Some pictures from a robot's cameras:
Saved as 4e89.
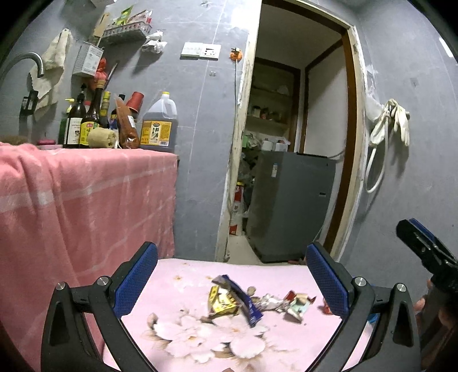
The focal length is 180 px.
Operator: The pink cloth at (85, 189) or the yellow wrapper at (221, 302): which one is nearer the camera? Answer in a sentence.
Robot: Depth-wise, of the pink cloth at (85, 189) and the yellow wrapper at (221, 302), the nearer is the pink cloth.
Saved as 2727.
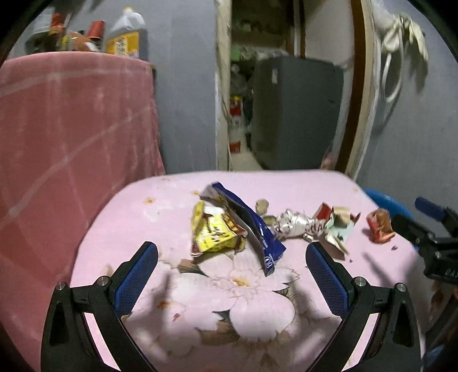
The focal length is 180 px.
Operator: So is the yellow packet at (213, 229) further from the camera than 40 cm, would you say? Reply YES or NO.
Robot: NO
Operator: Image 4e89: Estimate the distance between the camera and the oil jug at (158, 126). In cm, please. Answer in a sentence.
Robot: The oil jug at (158, 126) has a depth from the camera of 57.9 cm.
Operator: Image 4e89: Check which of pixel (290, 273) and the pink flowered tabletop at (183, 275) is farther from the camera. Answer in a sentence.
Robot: Comparing pixel (290, 273) with the pink flowered tabletop at (183, 275), the object at greater depth is pixel (290, 273).
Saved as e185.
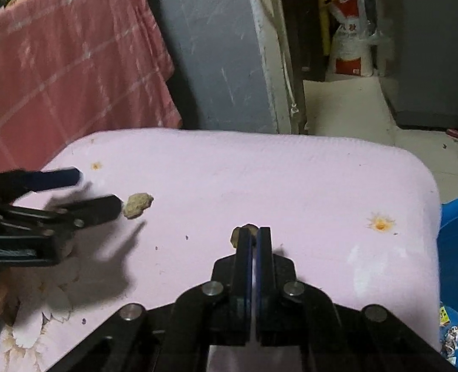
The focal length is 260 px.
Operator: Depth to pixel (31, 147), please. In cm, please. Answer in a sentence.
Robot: The distance between the lens and pixel (31, 147) is 31.4 cm.
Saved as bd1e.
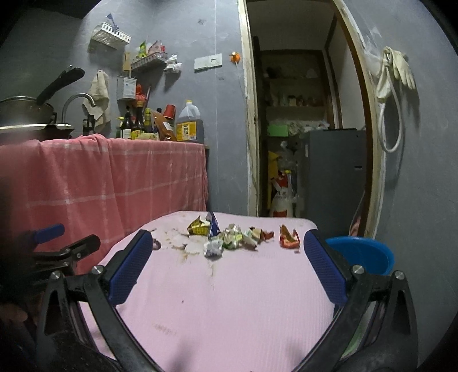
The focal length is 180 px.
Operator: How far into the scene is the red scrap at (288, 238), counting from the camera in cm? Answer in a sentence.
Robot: The depth at the red scrap at (288, 238) is 32.3 cm.
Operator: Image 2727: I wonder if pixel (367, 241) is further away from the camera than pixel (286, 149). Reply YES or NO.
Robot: NO
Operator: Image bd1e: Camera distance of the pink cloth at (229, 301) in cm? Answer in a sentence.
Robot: Measured from the camera, the pink cloth at (229, 301) is 19.5 cm away.
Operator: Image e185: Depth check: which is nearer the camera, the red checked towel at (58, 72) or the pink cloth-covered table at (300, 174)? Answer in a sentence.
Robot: Looking at the red checked towel at (58, 72) and the pink cloth-covered table at (300, 174), the camera sits closer to the pink cloth-covered table.
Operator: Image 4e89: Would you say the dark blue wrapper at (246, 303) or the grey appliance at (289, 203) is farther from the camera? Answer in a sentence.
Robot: Between the dark blue wrapper at (246, 303) and the grey appliance at (289, 203), the one lying at greater depth is the grey appliance.
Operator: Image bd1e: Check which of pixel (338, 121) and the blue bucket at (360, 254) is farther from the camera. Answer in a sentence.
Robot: Of pixel (338, 121) and the blue bucket at (360, 254), the one with the larger depth is pixel (338, 121).
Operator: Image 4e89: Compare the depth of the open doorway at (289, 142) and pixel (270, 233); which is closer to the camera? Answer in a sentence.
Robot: From the camera's viewpoint, the closer of the open doorway at (289, 142) and pixel (270, 233) is pixel (270, 233).
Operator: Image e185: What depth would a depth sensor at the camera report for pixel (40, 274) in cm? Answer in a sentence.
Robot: Pixel (40, 274) appears at a camera distance of 17.8 cm.
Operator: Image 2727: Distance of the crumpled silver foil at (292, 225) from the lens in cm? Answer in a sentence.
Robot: The crumpled silver foil at (292, 225) is at a depth of 18.1 cm.
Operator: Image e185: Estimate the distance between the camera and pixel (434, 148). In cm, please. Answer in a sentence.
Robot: From the lens, pixel (434, 148) is about 75.7 cm away.
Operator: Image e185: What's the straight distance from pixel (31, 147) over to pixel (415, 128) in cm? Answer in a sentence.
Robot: Measured point to point, pixel (31, 147) and pixel (415, 128) are 120.2 cm apart.
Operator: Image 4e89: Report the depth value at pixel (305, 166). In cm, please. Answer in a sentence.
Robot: The distance between the lens and pixel (305, 166) is 114.3 cm.
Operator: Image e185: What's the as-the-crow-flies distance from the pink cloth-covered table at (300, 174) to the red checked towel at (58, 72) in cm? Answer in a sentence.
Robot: The direct distance between the pink cloth-covered table at (300, 174) and the red checked towel at (58, 72) works out to 39.2 cm.
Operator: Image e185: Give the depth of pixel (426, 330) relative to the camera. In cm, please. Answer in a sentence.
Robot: Seen from the camera, pixel (426, 330) lies at a depth of 8.7 cm.
